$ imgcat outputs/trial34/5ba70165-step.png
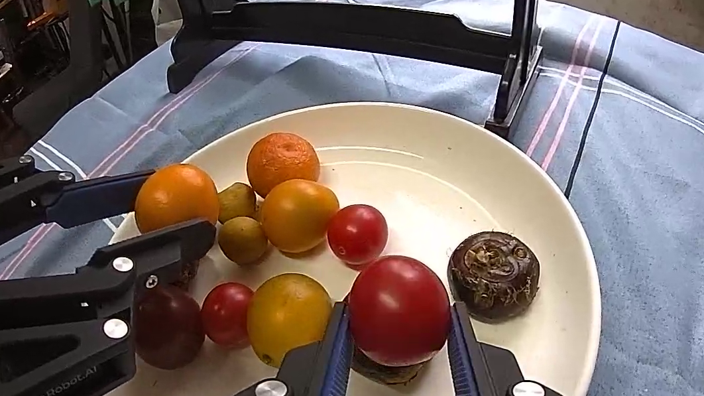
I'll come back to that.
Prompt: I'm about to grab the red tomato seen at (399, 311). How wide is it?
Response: 0.03 m

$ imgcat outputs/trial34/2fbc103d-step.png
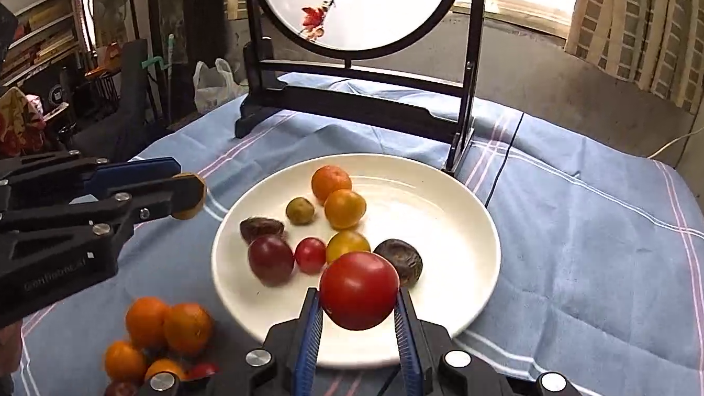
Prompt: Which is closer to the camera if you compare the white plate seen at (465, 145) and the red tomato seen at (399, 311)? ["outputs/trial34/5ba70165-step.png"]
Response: the red tomato

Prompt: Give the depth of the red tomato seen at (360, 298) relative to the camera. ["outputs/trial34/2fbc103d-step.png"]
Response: 0.11 m

